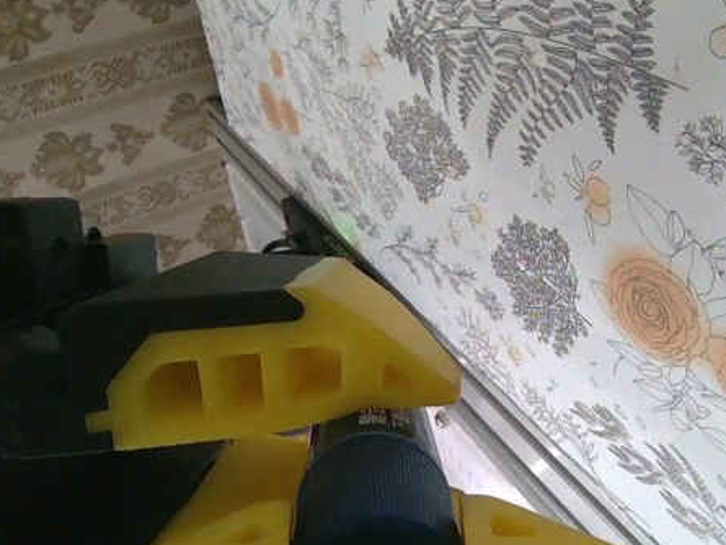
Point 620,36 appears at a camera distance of 183 mm.
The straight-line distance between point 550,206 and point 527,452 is 156 mm.
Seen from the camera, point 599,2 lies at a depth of 185 mm.
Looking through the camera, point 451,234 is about 321 mm away.
